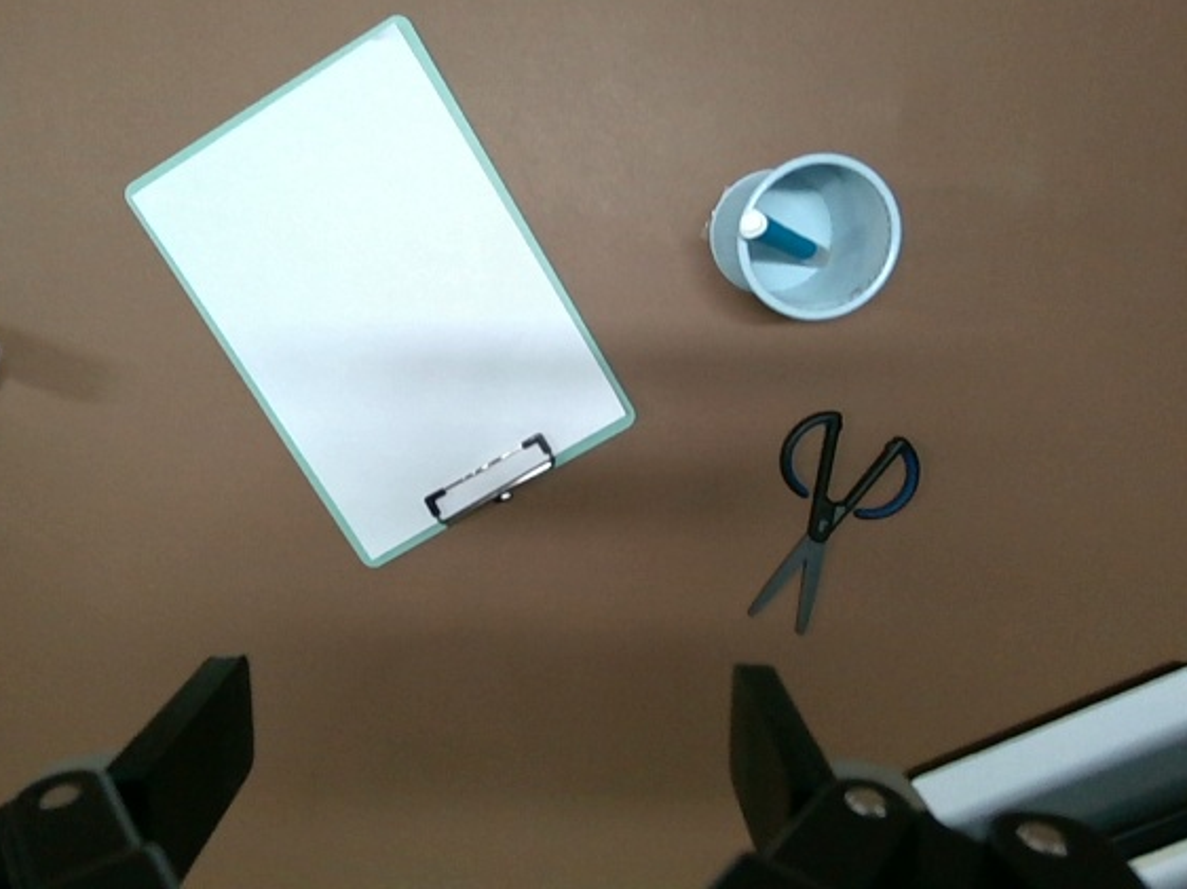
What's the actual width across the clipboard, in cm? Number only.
21.9
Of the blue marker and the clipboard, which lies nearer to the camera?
blue marker
